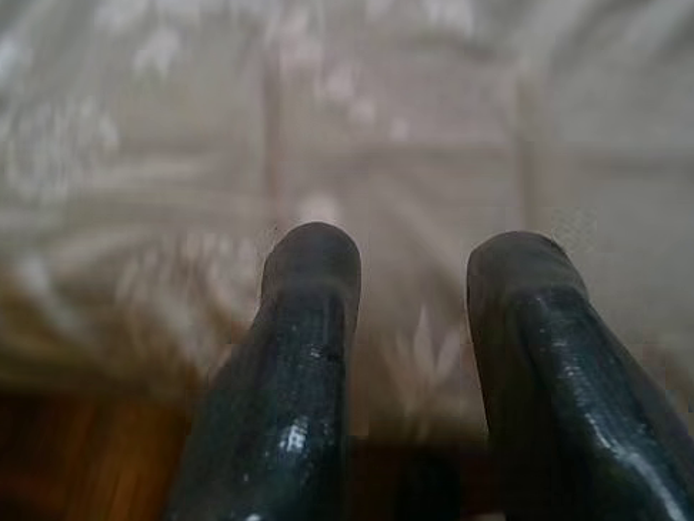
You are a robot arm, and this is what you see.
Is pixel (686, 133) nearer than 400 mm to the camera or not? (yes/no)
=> Yes.
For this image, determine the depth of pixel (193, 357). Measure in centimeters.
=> Pixel (193, 357) sits about 32.1 cm away.
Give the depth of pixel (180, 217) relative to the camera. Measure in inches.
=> The camera is 12.4 in from pixel (180, 217).
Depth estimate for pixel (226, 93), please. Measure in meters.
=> Around 0.329 m.
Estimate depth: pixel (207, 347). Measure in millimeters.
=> 318 mm from the camera.
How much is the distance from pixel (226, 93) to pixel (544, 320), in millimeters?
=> The distance is about 295 mm.
